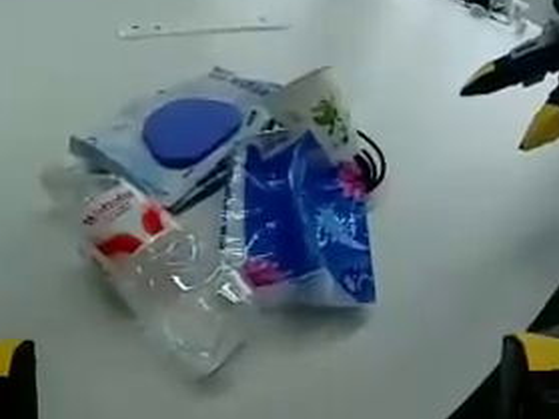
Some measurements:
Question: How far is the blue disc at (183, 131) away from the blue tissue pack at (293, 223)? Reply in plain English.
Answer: It comes to 152 millimetres.

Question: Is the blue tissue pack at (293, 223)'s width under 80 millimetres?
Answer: No.

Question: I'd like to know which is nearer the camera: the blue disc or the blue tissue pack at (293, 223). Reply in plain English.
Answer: Should be the blue tissue pack.

